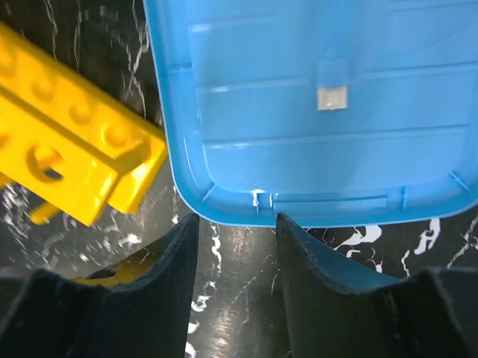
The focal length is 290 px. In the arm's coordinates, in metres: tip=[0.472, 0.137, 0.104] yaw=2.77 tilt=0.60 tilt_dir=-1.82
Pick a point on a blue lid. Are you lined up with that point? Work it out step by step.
Blue lid: at (249, 68)
Spot straight below the gripper: (249, 177)
Gap right in the picture ≈ 0.001 m
Gap up in the picture ≈ 0.081 m
Picture right, in the arm's axes = (cos(yaw), sin(yaw)) = (cos(2.77), sin(2.77)) = (-0.932, 0.363)
Picture up, in the arm's axes = (-sin(yaw), cos(yaw)) = (-0.363, -0.932)
Move = gap right · picture right + gap up · picture up = 0.001 · (-0.932, 0.363) + 0.081 · (-0.363, -0.932) = (-0.030, -0.075) m
New position = tip + move = (0.472, 0.137) + (-0.030, -0.075) = (0.442, 0.062) m
Distance to move = √((-0.030)² + (-0.075)²) = 0.081 m
Lined up (within 0.02 m)? 0.081 ≥ 0.02, so no
